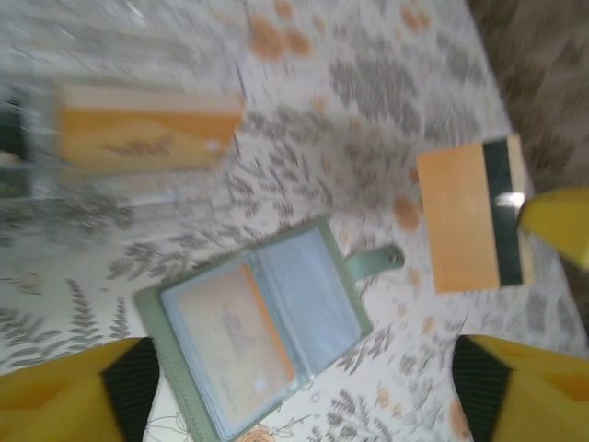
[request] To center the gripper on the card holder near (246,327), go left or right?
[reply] left
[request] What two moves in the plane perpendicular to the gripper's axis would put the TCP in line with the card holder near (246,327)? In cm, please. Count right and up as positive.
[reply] (-3.6, -9.2)
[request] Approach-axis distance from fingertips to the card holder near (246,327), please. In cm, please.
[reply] 11.0
